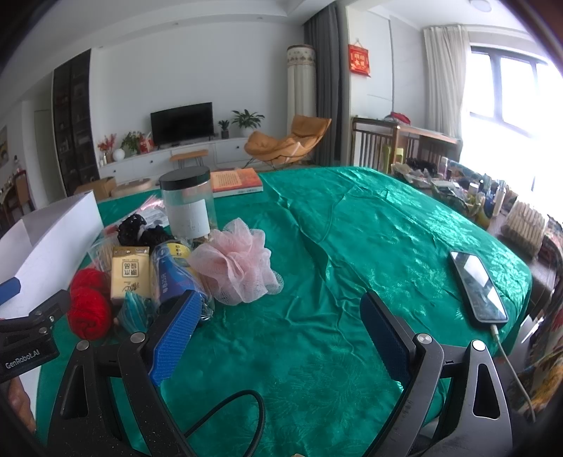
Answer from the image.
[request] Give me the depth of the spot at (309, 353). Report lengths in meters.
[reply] Close to 0.19 meters.
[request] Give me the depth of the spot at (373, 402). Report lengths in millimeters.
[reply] Depth: 138 millimeters.
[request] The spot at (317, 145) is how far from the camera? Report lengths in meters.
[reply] Roughly 2.79 meters.
